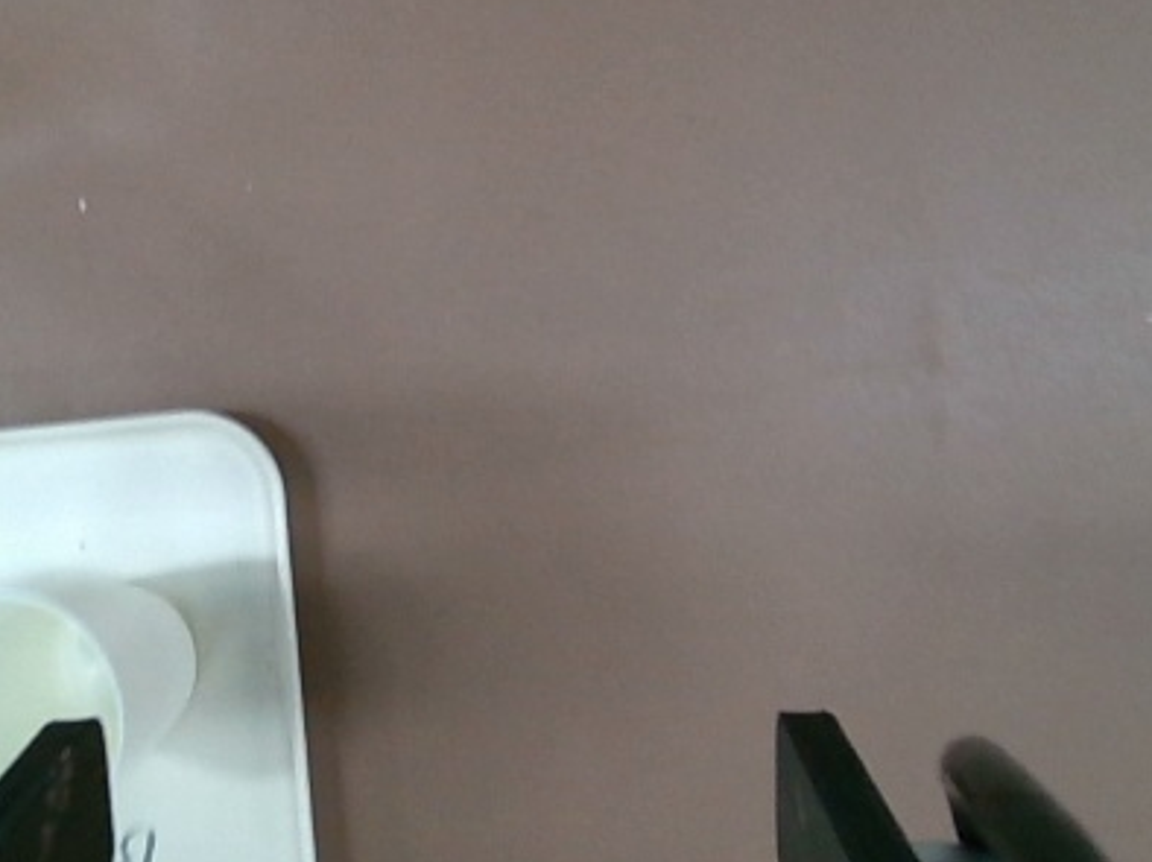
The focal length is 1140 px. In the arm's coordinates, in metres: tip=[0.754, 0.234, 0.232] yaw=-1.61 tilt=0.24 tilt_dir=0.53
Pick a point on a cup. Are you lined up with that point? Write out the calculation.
Cup: pixel (4, 664)
Going straight down, the gripper lands at: (567, 547)
Gap right in the image ≈ -0.188 m
Gap up in the image ≈ -0.035 m
Image right, in the arm's axes = (cos(yaw), sin(yaw)) = (cos(-1.61), sin(-1.61)) = (-0.039, -0.999)
Image up, in the arm's axes = (-sin(yaw), cos(yaw)) = (0.999, -0.039)
Move = gap right × image right + gap up × image up = -0.188 × (-0.039, -0.999) + (-0.035) × (0.999, -0.039) = (-0.028, 0.189) m
Goal = tip + move = (0.754, 0.234) + (-0.028, 0.189) = (0.726, 0.423) m
Length of the move = √((-0.028)² + 0.189²) = 0.191 m
Lined up (within 0.02 m)? 0.191 ≥ 0.02, so no
